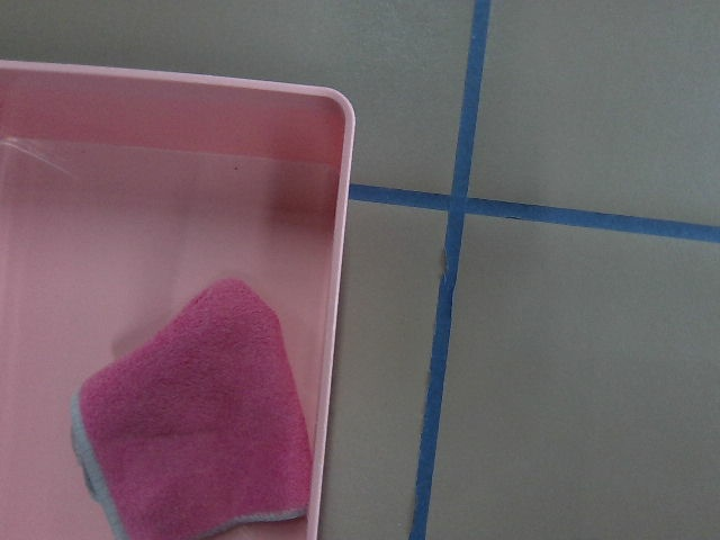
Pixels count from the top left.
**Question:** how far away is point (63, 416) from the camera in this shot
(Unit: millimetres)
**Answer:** 326mm

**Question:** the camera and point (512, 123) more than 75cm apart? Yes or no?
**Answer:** No

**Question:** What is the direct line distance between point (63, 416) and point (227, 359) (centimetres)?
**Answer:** 12.1cm

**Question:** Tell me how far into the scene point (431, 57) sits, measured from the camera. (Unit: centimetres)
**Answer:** 33.1cm

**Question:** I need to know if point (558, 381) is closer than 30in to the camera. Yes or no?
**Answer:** Yes

